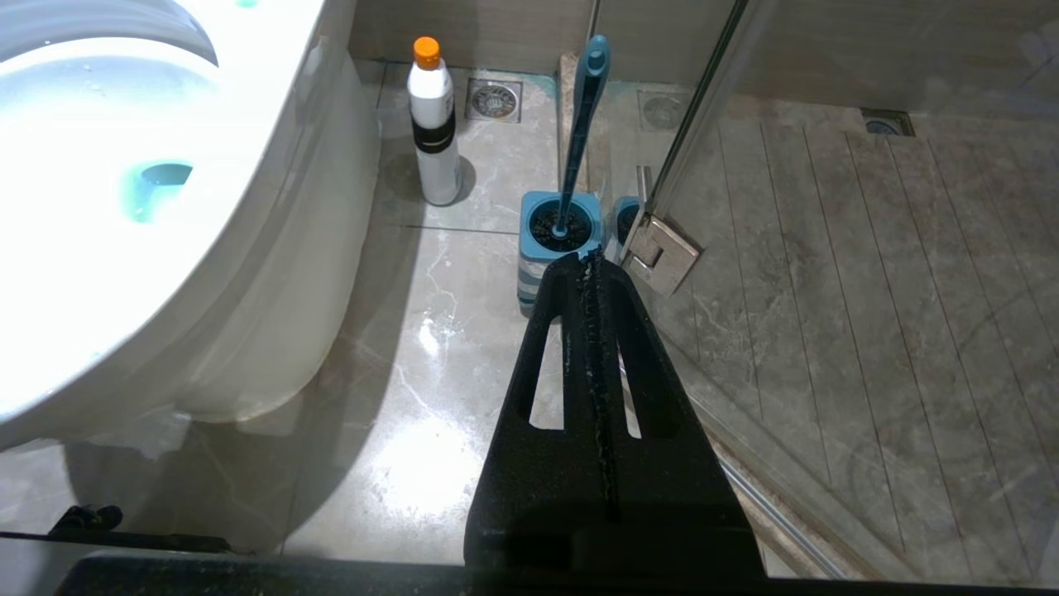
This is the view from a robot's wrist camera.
Horizontal move in the image needed to bring the toilet bowl @ x=189, y=127 to the square floor drain: right.
The square floor drain @ x=494, y=96 reaches the cleaner @ x=432, y=98 after moving, by the camera's directions, 57 mm to the left, 114 mm down and 289 mm back.
Pushing the toilet bowl @ x=189, y=127 to the square floor drain moves it, in depth from the camera, farther
